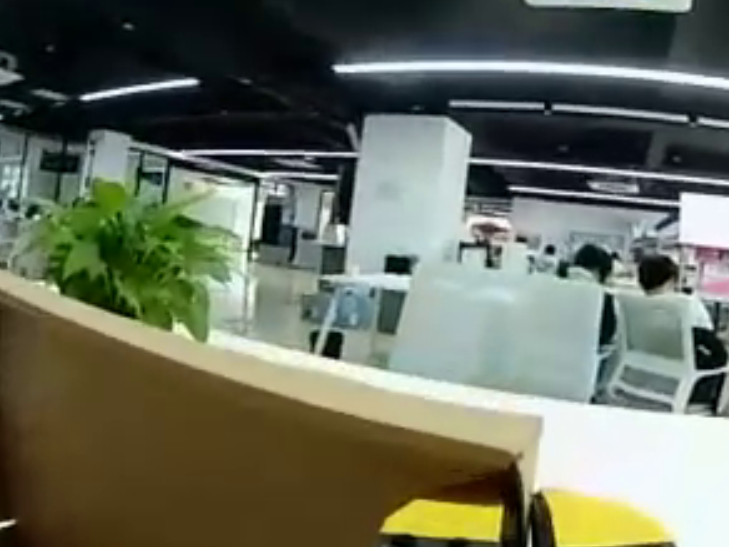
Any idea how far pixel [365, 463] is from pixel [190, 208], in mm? 740 mm
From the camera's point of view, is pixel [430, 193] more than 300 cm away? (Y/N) Y
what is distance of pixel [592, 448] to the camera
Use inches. 28.2 in
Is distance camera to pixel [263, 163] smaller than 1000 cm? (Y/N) Y
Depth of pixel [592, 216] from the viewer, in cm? 446.1 cm
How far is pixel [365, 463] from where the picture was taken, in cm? 14.1 cm
